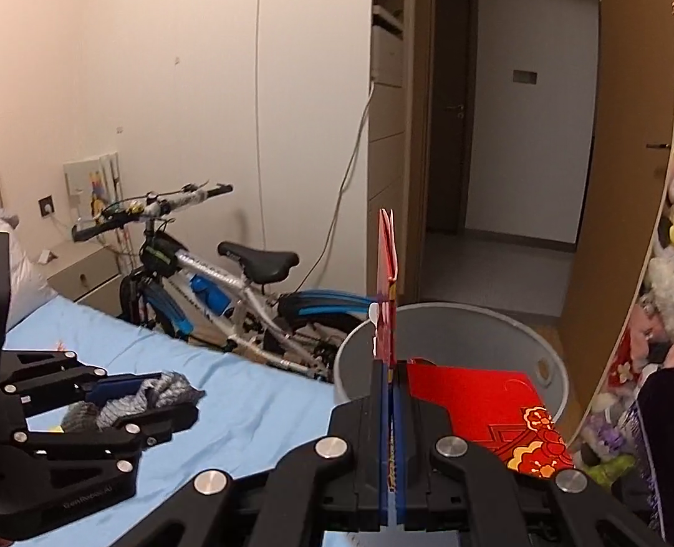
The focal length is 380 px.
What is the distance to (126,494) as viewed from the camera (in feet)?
0.416

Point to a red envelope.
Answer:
(388, 275)

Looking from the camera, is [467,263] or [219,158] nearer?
[219,158]

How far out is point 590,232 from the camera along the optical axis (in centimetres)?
134.5

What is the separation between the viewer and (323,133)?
1164mm

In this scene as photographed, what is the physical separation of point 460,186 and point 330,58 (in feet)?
6.338

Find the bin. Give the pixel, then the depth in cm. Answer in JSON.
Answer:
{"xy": [553, 374], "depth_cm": 33.5}

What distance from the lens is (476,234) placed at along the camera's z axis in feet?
9.355

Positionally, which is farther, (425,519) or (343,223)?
(343,223)

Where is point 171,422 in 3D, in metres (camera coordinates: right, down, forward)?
(-0.094, 0.081, 0.189)

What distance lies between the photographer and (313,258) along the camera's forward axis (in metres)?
1.369

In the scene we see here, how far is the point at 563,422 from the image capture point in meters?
1.149

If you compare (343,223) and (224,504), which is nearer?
(224,504)

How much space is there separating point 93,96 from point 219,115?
2.820 ft

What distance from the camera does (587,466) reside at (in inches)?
29.08

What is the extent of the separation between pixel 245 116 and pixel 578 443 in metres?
1.451

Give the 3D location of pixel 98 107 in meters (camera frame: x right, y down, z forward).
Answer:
(-1.188, -0.793, 1.480)

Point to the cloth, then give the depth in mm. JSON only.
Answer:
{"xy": [163, 390], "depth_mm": 198}

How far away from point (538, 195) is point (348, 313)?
7.064 feet

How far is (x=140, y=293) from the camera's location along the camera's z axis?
1284 millimetres

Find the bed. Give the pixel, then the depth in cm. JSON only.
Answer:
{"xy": [238, 424], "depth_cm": 63.7}
